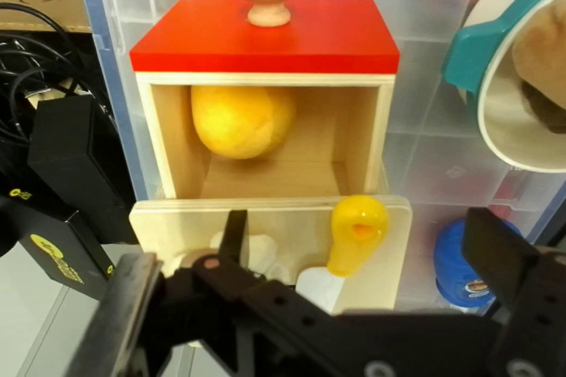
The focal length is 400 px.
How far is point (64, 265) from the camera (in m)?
0.57
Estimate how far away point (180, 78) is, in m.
0.18
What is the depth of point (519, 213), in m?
0.36
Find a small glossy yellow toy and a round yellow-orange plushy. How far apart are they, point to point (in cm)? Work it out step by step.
Small glossy yellow toy: at (357, 231), depth ≈ 18.8 cm
Round yellow-orange plushy: at (241, 121), depth ≈ 21.4 cm
Offset across the image ≈ 8.1 cm
Depth offset = 21.4 − 18.8 = 2.6 cm
Straight-line distance = √(offset across the image² + depth offset²) = √(8.1² + 2.6²) = 8.5 cm
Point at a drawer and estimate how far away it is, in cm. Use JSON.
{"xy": [320, 37], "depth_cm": 18.2}
